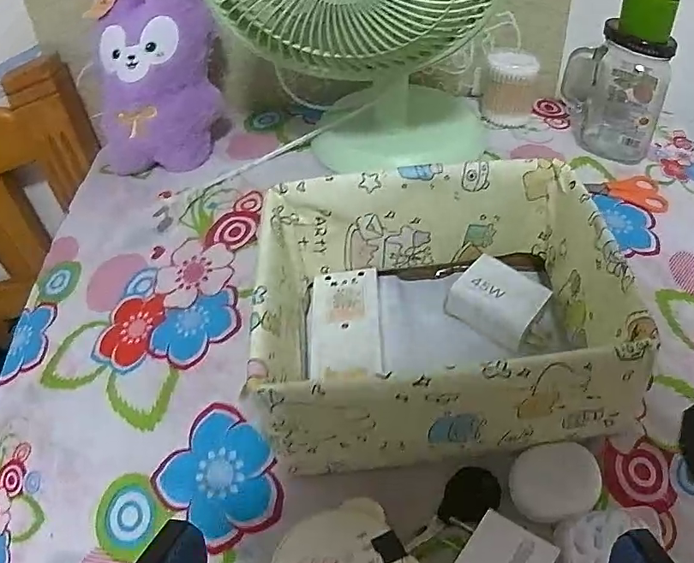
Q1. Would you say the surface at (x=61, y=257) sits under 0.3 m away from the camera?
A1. no

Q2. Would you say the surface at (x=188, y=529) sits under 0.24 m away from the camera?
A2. yes

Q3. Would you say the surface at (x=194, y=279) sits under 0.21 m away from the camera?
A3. no

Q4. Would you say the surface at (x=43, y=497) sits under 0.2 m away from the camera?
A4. no

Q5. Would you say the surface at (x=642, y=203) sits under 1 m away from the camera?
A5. yes

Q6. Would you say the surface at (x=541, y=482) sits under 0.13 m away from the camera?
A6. no

